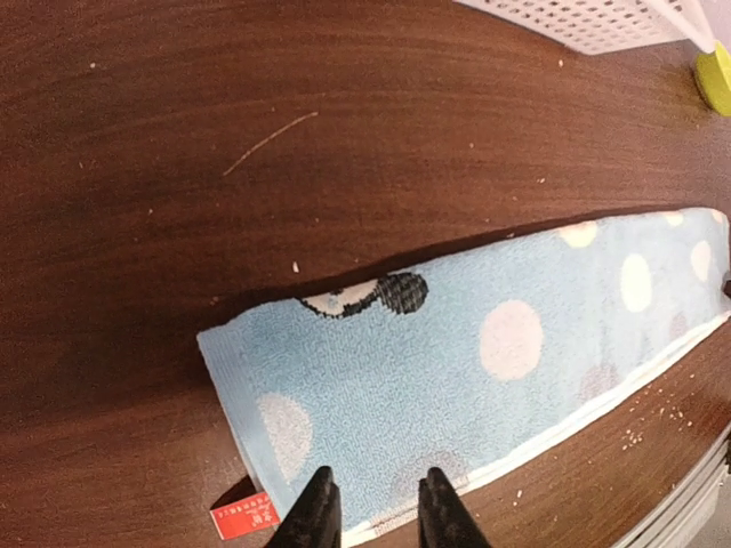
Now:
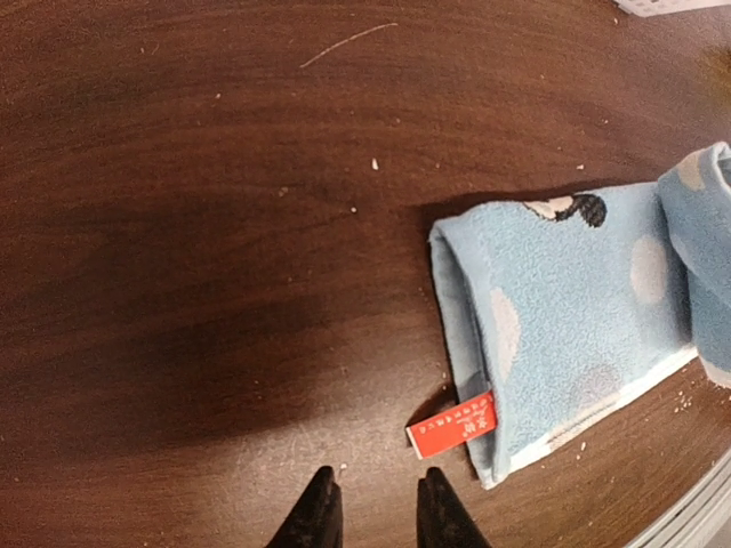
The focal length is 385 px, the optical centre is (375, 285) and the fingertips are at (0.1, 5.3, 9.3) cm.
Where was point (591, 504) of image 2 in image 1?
[534, 541]
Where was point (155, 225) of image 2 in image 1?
[110, 335]
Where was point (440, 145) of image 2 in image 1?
[359, 239]
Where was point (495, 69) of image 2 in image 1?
[419, 146]
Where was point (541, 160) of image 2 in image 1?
[467, 236]
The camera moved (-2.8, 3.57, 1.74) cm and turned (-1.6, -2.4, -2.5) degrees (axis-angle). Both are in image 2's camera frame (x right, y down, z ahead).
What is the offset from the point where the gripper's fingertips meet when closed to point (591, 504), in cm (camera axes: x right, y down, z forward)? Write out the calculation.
Match in image 1: (534, 541)
Lens distortion: too large to triangulate
Estimated depth ≈ 19.6 cm
Right of the camera ≈ 14.1 cm
Down from the camera ≈ 14.3 cm
Offset = (right, down, depth) − fingertips = (14.1, 14.3, 19.6) − (0.1, 5.3, 9.3) = (14.0, 9.0, 10.3) cm
Between the fingers? no
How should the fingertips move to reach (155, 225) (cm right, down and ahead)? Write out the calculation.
Match in image 1: (110, 335)
Lens distortion: too large to triangulate
Estimated depth ≈ 12.8 cm
Right of the camera ≈ -8.3 cm
Down from the camera ≈ -2.3 cm
Offset = (right, down, depth) − fingertips = (-8.3, -2.3, 12.8) − (0.1, 5.3, 9.3) = (-8.4, -7.6, 3.5) cm
Between the fingers? no
